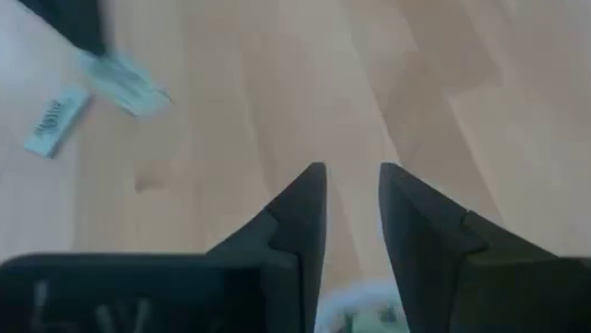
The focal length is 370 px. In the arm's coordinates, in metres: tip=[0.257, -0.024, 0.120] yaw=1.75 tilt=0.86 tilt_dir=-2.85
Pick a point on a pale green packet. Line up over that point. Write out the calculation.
Pale green packet: at (124, 83)
Where the gripper would land: (360, 260)
Offset right in the picture ≈ -0.153 m
Offset up in the picture ≈ 0.111 m
Picture right, in the arm's axes = (cos(yaw), sin(yaw)) = (cos(1.75), sin(1.75)) = (-0.178, 0.984)
Picture up, in the arm's axes = (-sin(yaw), cos(yaw)) = (-0.984, -0.178)
Move = offset right × picture right + offset up × picture up = -0.153 × (-0.178, 0.984) + 0.111 × (-0.984, -0.178) = (-0.082, -0.170) m
Goal = tip + move = (0.257, -0.024) + (-0.082, -0.170) = (0.175, -0.194) m
Length of the move = √((-0.082)² + (-0.170)²) = 0.189 m
Lined up before the move (within 0.02 m)? 0.189 ≥ 0.02, so no
